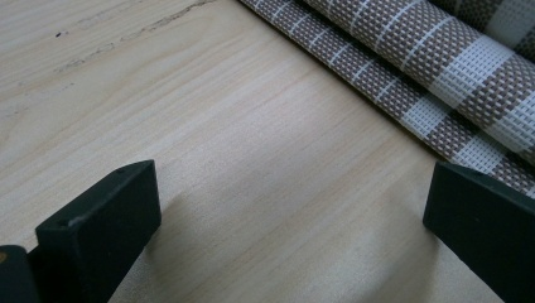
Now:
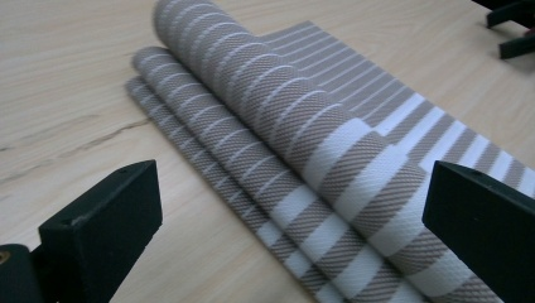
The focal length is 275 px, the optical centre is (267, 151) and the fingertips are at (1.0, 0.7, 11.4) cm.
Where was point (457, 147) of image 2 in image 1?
out of view
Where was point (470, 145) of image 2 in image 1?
out of view
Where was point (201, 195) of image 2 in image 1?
[308, 76]
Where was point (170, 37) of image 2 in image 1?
out of view
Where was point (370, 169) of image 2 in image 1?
out of view
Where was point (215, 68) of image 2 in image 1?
out of view
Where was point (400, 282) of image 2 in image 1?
out of view
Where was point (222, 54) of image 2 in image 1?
out of view
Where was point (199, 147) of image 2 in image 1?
[303, 10]
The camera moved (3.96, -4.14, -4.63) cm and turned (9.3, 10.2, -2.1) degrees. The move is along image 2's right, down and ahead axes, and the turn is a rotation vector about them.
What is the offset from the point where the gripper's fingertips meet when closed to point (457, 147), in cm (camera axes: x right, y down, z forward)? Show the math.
Match in image 1: out of view, so can't triangulate
Depth ~ 24.0 cm
Right of the camera = (x - centre x) * depth / focal length = (457 - 267) * 24.0 / 275 = 16.6 cm
Down from the camera = (y - centre y) * depth / focal length = (147 - 151) * 24.0 / 275 = -0.3 cm
Offset = (right, down, depth) - fingertips = (16.6, -0.3, 24.0) - (1.0, 0.7, 11.4) = (15.6, -1.0, 12.6) cm
Is that point where the fingertips would close? no
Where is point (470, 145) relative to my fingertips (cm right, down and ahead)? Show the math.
Match in image 1: out of view, so can't triangulate
Depth ~ 24.4 cm
Right of the camera ~ 18.2 cm
Down from the camera ~ -0.5 cm
Offset = (right, down, depth) - fingertips = (18.2, -0.5, 24.4) - (1.0, 0.7, 11.4) = (17.2, -1.2, 13.0) cm
Is that point where the fingertips would close? no
